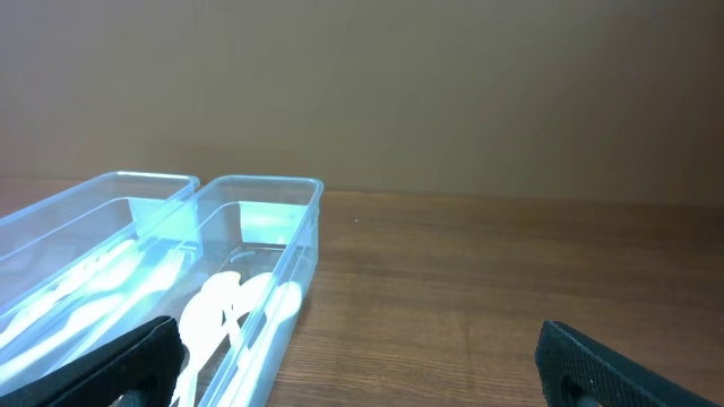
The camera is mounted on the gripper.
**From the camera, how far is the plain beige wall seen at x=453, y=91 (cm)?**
About 55.4 cm

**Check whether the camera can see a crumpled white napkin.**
No

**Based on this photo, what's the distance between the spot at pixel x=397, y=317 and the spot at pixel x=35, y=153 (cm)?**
About 75.4 cm

